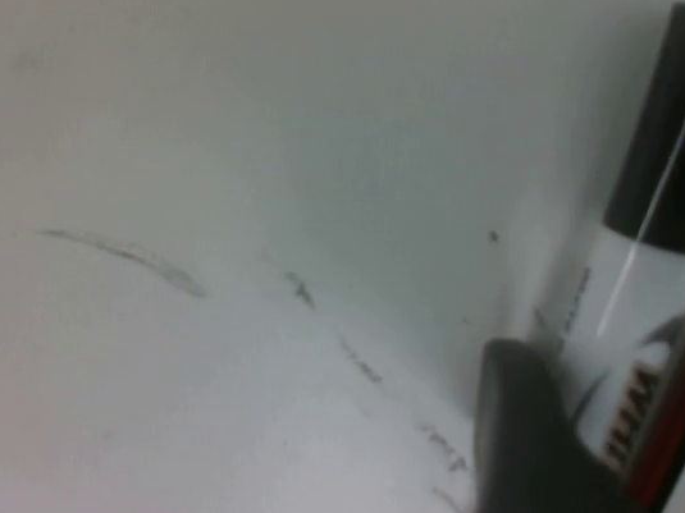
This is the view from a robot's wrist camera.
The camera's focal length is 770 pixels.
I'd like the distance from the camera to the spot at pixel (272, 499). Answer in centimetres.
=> 14.2 centimeters
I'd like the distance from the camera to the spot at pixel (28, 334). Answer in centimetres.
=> 12.7 centimeters
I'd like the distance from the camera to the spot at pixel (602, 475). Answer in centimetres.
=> 7.8 centimeters
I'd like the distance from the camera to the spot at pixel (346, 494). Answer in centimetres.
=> 14.2 centimeters
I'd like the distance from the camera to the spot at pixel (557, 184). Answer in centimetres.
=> 12.9 centimeters
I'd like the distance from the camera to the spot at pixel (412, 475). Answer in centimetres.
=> 14.3 centimeters
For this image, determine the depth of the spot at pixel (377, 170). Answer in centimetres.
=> 12.6 centimeters
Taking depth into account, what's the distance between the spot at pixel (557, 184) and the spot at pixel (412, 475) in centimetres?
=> 5.8 centimeters
